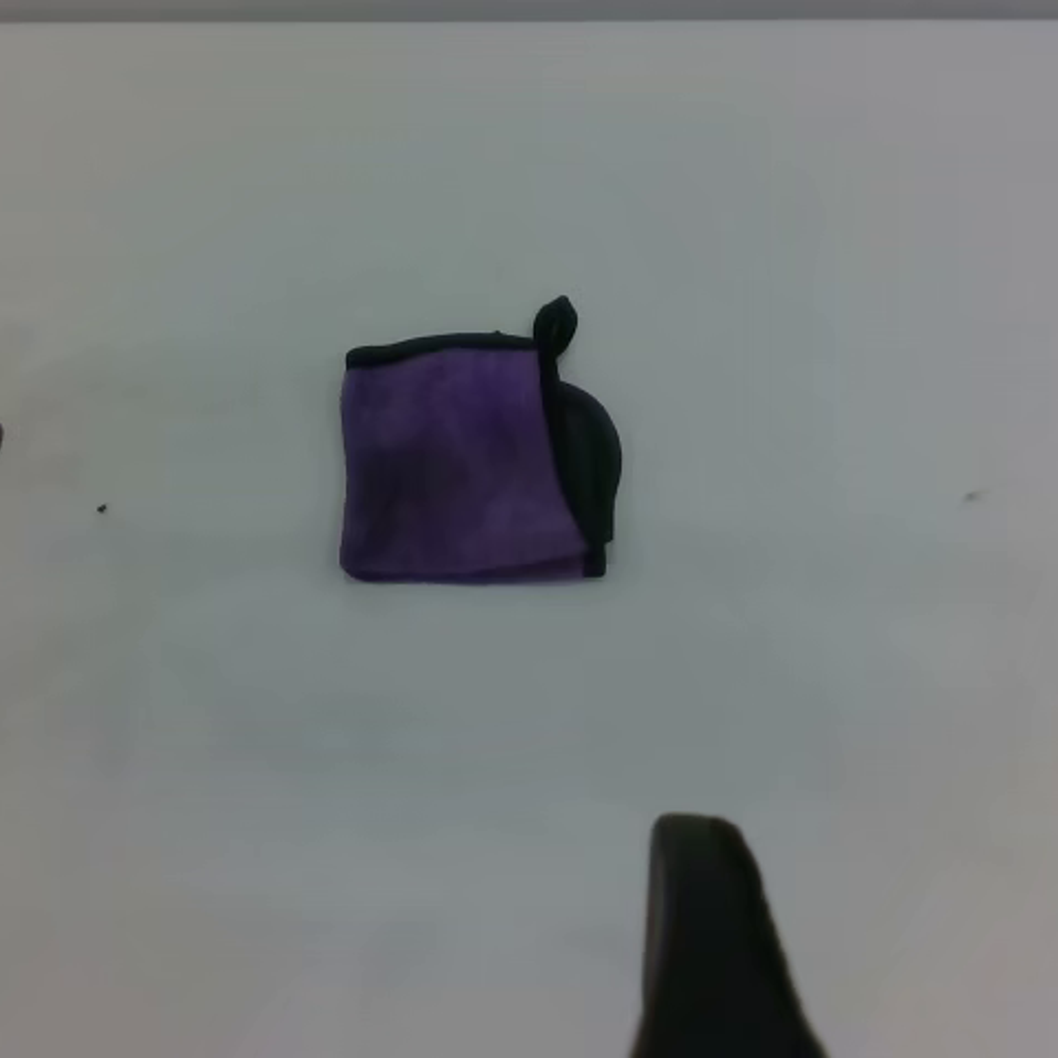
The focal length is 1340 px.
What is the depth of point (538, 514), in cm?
56.0
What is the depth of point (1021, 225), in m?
0.650
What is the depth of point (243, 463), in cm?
59.5
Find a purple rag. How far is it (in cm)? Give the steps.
Pixel: (479, 461)
Opposite edges: (344, 440), (618, 440)
Span in pixels = 618 - 344 = 274 px
Actual span ≈ 12.0 cm
Distance = focal length · actual span / span in pixels = 1340 · 12.0 / 274 = 58.7 cm
